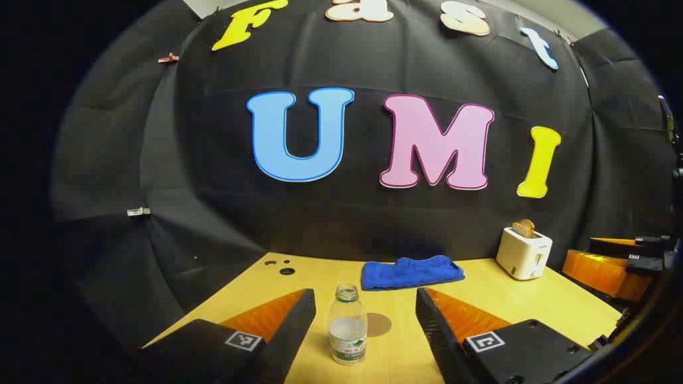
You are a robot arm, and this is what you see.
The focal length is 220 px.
Query: Tell me how far into the scene the round brown coaster located at column 378, row 325 sits, measured from the camera. (Unit: millimetres)
Result: 404 millimeters
Query: Would the white toaster located at column 524, row 253 be more than 200 millimeters from the camera in this shot?
Result: Yes
Query: Estimate the camera's range to the folded blue cloth located at column 412, row 272. (Unit: millimetres)
Result: 611 millimeters
Query: Give me the depth of point column 231, row 195. (Unit: millimetres)
Result: 684 millimeters
Query: How far away does point column 429, row 84 sit from the point where this was shot, in millimetres?
Result: 557 millimeters
Query: Please give distance of point column 445, row 243 from the folded blue cloth located at column 412, row 272. (Unit: millimetres)
Result: 168 millimeters
Query: Depth reading at point column 399, row 215, in millimetres?
Result: 644 millimeters
Query: Quick one: point column 445, row 243 nearer the lens than point column 412, row 347?
Result: No
